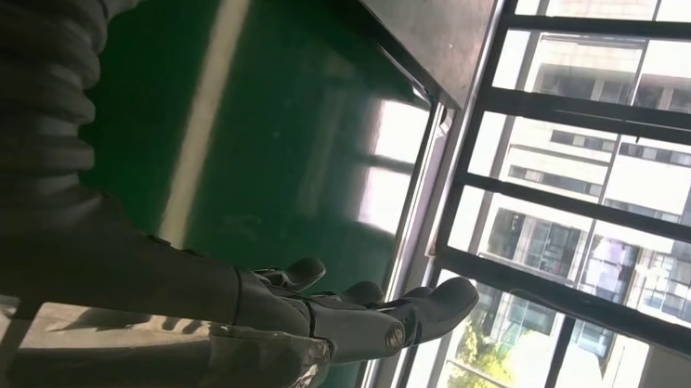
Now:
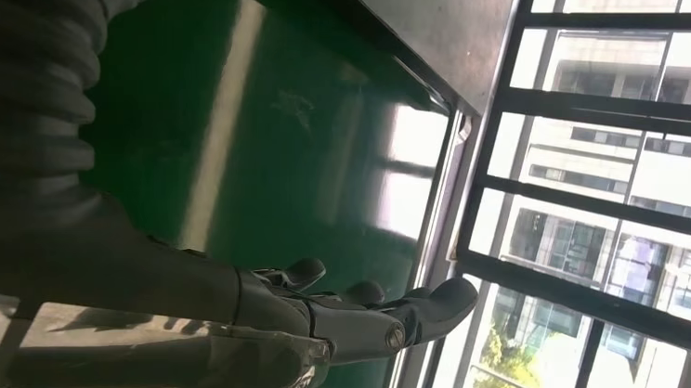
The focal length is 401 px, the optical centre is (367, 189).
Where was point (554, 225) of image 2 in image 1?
[532, 225]
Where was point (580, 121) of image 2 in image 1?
[559, 122]
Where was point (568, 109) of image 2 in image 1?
[548, 110]
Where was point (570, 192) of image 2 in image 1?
[548, 192]
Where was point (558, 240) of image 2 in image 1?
[535, 240]
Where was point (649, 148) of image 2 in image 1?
[624, 153]
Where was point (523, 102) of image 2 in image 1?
[505, 102]
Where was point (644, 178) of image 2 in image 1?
[618, 181]
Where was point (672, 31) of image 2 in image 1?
[649, 38]
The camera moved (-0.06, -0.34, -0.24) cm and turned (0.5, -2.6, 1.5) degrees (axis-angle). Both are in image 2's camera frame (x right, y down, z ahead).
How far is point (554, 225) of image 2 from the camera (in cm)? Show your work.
In image 1: (532, 225)
Lens distortion: small
With the camera's turn undone = (532, 225) rotated by (-0.5, 2.6, -1.5) degrees = (555, 225)
Shift in x = 555 - 554 = 1 px, too small to triangulate
Depth by eye: about 215.2 cm
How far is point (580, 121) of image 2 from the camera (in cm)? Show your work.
In image 1: (559, 122)
Lens distortion: small
With the camera's turn undone = (559, 122) rotated by (-0.5, 2.6, -1.5) degrees = (580, 119)
Shift in y = 119 - 121 = -2 px, too small to triangulate
Depth by eye: about 218.7 cm
